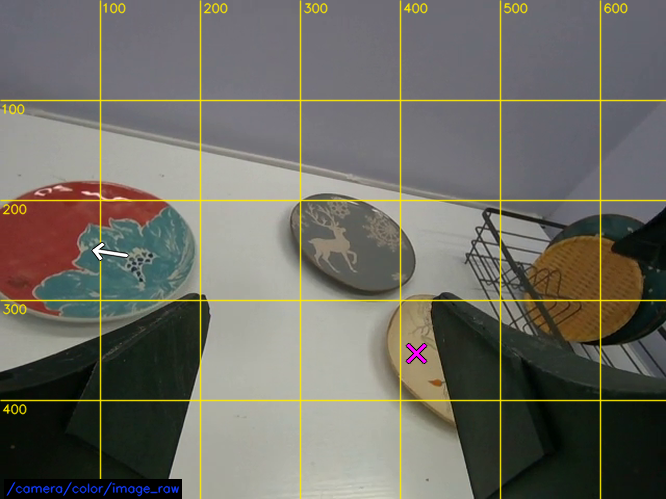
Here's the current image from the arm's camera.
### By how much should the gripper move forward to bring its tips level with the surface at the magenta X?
15.5 centimetres

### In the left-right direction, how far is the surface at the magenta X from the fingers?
11.3 centimetres to the right

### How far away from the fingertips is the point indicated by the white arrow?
41.7 centimetres

